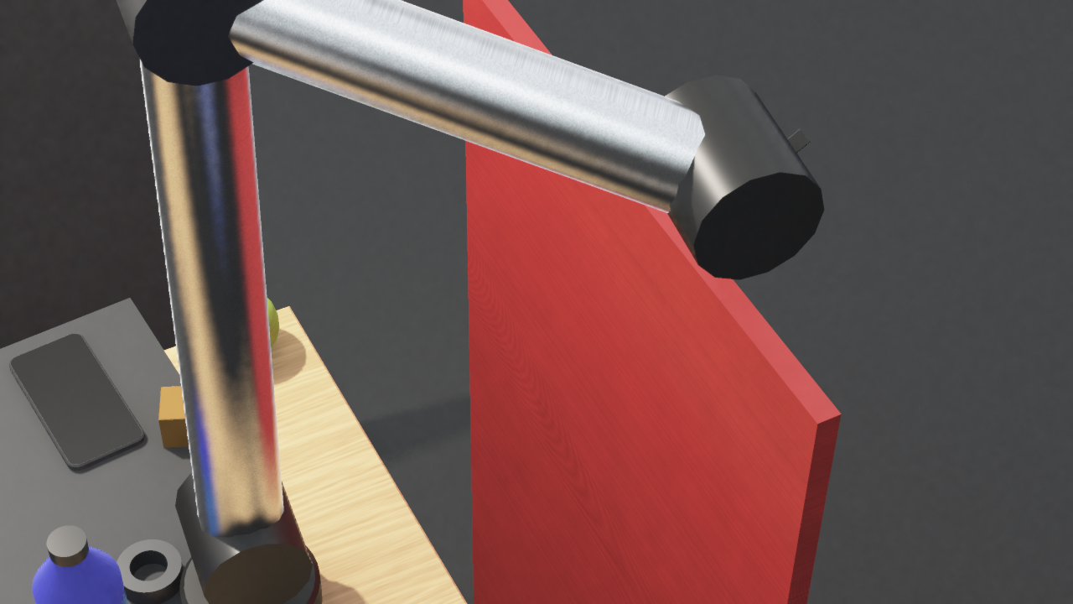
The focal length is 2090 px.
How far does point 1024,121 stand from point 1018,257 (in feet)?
0.967

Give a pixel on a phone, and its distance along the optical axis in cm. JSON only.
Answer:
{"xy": [76, 402], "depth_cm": 190.4}

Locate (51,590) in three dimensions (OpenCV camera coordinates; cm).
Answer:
(-37.2, 22.1, 160.2)

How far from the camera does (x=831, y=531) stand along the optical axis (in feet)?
8.579

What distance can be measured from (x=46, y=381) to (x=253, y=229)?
57.0 cm

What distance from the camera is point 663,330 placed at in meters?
1.693

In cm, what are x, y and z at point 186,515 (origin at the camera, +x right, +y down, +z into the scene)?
(-28.2, 17.2, 168.1)

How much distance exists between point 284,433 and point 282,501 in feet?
0.774

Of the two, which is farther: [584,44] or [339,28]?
[584,44]

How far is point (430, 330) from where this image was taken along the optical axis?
9.328 feet

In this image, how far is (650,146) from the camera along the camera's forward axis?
1286mm

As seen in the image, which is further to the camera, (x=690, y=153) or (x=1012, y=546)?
(x=1012, y=546)

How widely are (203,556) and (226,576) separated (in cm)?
2.5

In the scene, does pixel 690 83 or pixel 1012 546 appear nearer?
pixel 690 83

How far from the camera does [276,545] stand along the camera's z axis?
5.378ft

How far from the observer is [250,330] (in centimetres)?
148.5

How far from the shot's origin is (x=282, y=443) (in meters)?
1.885

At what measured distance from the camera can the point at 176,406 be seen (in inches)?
73.28
